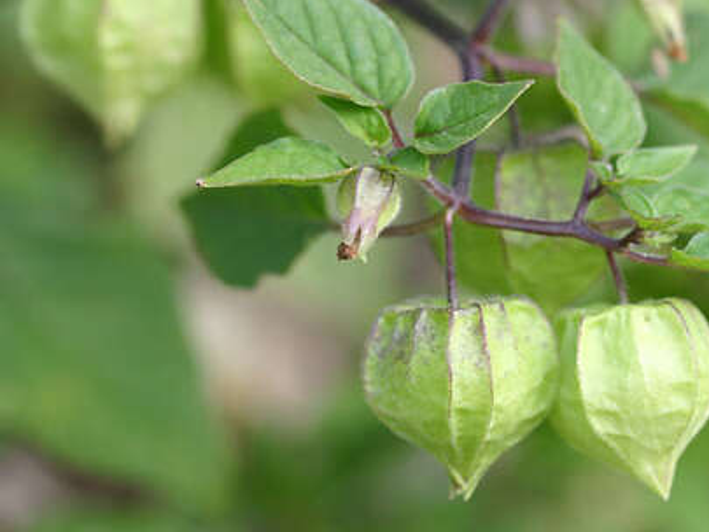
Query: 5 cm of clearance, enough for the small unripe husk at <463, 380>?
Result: yes
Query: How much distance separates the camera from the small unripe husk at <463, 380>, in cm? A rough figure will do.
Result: Its depth is about 21 cm.
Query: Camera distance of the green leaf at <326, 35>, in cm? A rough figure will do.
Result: 21 cm, roughly.
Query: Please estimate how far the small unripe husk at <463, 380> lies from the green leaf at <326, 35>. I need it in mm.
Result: Straight line: 49 mm.
